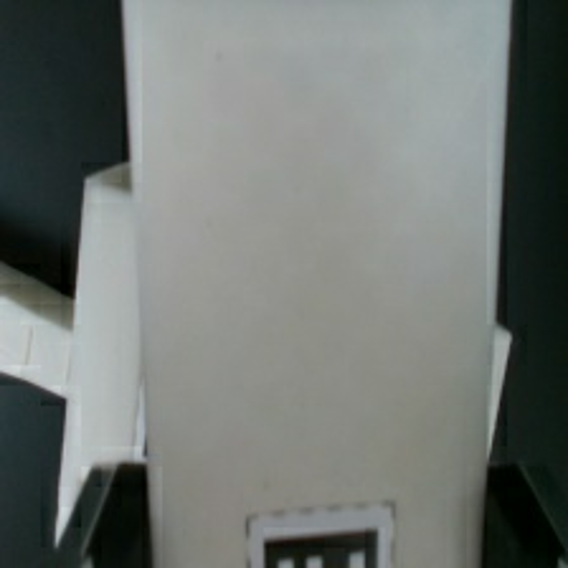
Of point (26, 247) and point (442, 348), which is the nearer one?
point (442, 348)

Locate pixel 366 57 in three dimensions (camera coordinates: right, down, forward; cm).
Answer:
(1.3, -2.0, 6.4)

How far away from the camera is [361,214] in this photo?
0.067 meters

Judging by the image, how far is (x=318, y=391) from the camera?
7.0 centimetres

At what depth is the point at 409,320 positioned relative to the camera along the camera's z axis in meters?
0.070

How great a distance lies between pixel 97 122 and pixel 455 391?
0.208 m

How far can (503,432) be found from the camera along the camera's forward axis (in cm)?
27.5

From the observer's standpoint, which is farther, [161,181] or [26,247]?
[26,247]

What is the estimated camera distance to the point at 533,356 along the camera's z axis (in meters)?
0.272

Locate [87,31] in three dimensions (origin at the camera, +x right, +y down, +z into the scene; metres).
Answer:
(-0.107, -0.074, 0.214)

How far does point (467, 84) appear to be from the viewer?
0.215 ft

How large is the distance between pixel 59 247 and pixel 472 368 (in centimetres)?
22.1

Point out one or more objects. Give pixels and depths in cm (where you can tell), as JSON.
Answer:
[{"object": "tag", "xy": [325, 541]}, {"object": "white cabinet", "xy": [90, 330], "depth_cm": 11.9}]

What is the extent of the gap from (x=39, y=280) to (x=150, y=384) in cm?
19.3

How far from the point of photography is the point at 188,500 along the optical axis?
0.233 ft

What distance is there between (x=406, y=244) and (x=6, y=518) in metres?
0.264

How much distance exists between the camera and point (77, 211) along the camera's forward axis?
0.731 ft

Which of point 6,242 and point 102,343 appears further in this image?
point 6,242
